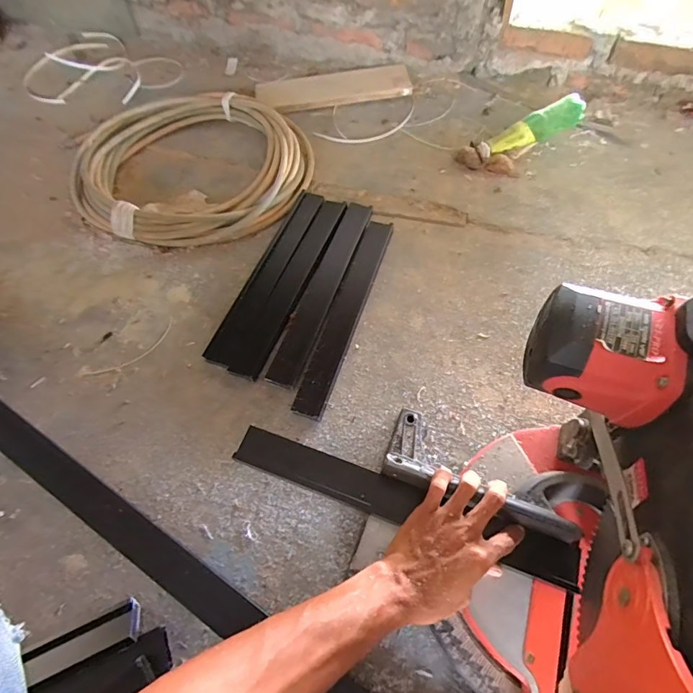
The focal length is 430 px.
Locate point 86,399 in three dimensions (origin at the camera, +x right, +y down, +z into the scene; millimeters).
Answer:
(-397, 81, 650)

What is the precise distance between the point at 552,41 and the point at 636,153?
11.88 inches

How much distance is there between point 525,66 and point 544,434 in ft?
2.751

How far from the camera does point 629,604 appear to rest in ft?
0.959

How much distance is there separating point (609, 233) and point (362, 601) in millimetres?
729

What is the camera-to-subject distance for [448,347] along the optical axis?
0.663 meters

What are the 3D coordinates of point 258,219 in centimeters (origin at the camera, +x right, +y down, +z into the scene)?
(-15.8, -22.9, 76.9)

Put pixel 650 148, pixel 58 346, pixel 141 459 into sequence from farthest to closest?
pixel 650 148
pixel 58 346
pixel 141 459

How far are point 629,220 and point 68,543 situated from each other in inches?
39.71

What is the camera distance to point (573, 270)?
71.7 centimetres

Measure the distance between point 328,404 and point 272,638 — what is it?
342 millimetres

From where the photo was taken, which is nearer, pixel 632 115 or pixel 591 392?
pixel 591 392

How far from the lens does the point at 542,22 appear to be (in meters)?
0.916

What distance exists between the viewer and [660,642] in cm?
25.3

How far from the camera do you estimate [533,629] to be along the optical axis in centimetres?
42.2

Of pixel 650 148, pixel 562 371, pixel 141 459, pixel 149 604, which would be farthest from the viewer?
pixel 650 148

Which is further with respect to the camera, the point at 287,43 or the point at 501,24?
the point at 287,43

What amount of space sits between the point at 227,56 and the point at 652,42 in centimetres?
91.7

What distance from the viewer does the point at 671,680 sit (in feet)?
0.772

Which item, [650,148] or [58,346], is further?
[650,148]

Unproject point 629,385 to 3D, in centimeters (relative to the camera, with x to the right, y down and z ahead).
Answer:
(23.0, 3.2, 34.7)

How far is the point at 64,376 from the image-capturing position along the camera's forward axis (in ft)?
2.172

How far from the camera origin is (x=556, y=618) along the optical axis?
426 mm
